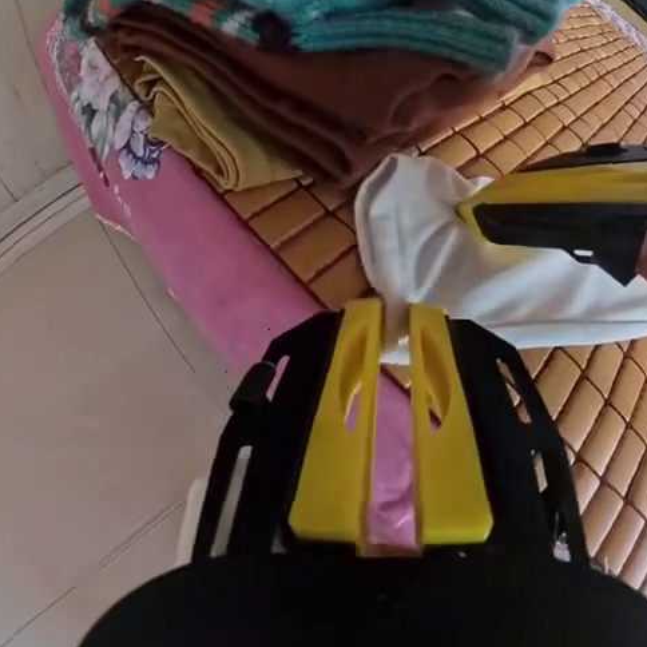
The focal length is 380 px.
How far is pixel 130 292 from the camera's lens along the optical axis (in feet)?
2.80

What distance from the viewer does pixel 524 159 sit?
278mm

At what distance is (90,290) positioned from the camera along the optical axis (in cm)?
84.2

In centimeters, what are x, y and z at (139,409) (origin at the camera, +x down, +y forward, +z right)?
(18.5, 77.1, -40.0)

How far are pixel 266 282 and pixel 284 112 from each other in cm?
9.7

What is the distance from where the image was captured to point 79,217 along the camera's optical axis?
89.9 centimetres

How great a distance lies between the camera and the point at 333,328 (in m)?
0.11

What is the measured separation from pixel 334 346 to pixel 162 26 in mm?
263

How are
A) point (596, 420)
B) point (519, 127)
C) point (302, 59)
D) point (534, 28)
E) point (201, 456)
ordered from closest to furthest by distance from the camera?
point (534, 28) < point (302, 59) < point (596, 420) < point (519, 127) < point (201, 456)

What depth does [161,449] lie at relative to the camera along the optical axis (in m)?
0.75

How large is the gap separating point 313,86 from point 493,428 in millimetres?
175

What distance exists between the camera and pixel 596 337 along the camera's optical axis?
215 millimetres

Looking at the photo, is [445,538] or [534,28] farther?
[534,28]

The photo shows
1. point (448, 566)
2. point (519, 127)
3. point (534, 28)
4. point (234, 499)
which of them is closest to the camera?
point (448, 566)

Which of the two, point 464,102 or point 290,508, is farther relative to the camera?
point 464,102

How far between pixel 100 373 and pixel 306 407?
86.6 centimetres

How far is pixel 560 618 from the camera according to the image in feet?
0.13

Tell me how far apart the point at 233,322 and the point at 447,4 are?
21.6 cm

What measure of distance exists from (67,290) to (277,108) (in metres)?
0.89

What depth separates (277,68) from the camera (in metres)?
0.17

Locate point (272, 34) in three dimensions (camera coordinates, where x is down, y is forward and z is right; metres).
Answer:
(-0.143, 0.157, -0.033)

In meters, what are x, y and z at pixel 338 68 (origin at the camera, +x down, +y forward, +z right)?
(-0.124, 0.160, 0.002)
